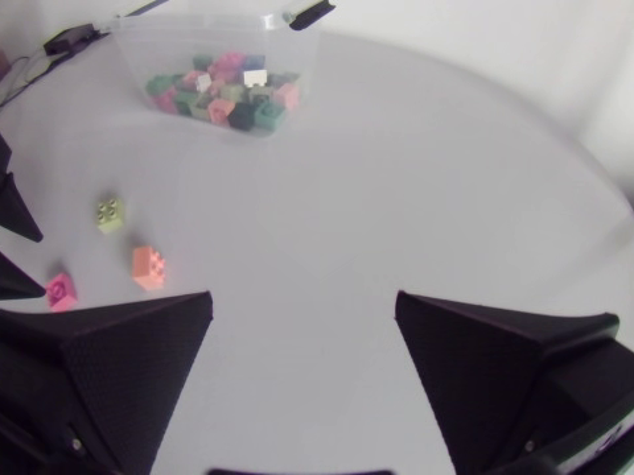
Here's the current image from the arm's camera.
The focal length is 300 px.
Work out how much farther the surface at (547, 230) lies from the camera than the surface at (65, 255) does. Answer in a sentence.
Answer:
That's about 5.5 cm.
In terms of distance from the camera, does the surface at (181, 108) exceed the surface at (254, 294)? Yes or no?
Answer:
yes
Camera-to-surface at (165, 352) range? Answer in a sentence.
Answer:
I'd say 7.7 cm.
Checking: how far is the surface at (295, 215) from the surface at (230, 81)? Answer in a sentence.
Answer:
My estimate is 17.1 cm.
Given 20 cm, is the surface at (230, 81) nearer the camera than that? Yes or no?
Answer:
no
Report the depth value at the surface at (295, 215). Answer in a sentence.
Answer:
Its depth is about 31.5 cm.
